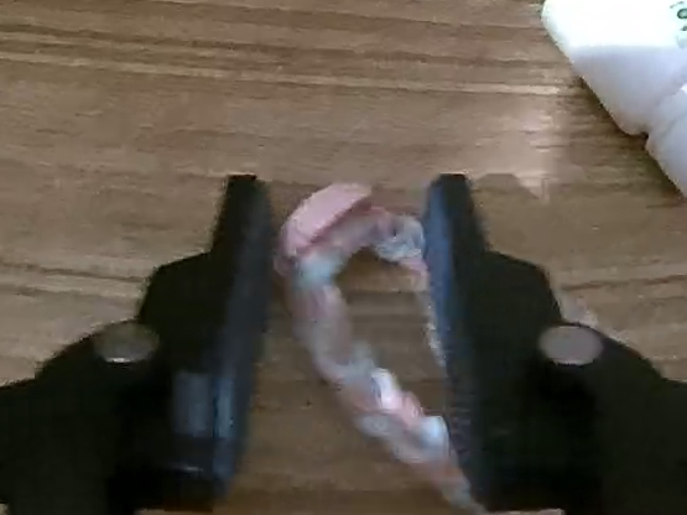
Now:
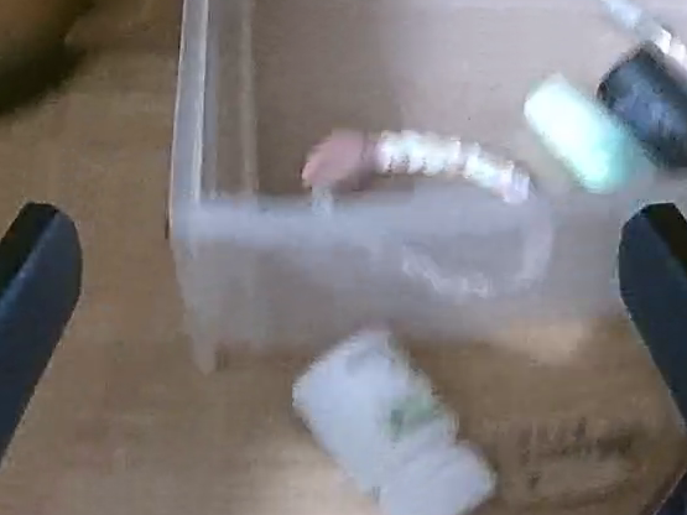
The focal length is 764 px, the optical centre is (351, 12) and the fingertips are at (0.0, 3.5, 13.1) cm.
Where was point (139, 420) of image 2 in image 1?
[344, 42]
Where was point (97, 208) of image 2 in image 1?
out of view
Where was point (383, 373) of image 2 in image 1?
out of view
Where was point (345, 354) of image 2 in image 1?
out of view
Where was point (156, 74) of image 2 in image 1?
out of view
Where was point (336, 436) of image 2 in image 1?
[601, 47]
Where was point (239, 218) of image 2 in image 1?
out of view
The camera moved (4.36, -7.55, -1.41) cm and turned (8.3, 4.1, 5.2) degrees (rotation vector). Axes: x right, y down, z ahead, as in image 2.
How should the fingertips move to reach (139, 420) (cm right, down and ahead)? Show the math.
Same point in image 1: (344, 42)
Lens distortion: too large to triangulate
Depth ≈ 17.2 cm
Right of the camera ≈ -5.5 cm
Down from the camera ≈ 10.6 cm
From the fingertips = (right, down, depth) - fingertips = (-5.5, 10.6, 17.2) - (0.0, 3.5, 13.1) = (-5.5, 7.1, 4.1) cm
Would closing now pinch that exact spot? no
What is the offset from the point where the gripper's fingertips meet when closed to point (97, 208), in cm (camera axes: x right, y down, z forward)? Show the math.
Same point in image 1: out of view, so can't triangulate
Depth ≈ 21.9 cm
Right of the camera ≈ -7.8 cm
Down from the camera ≈ 6.0 cm
From the fingertips = (right, down, depth) - fingertips = (-7.8, 6.0, 21.9) - (0.0, 3.5, 13.1) = (-7.8, 2.5, 8.8) cm
Would closing now pinch that exact spot? no
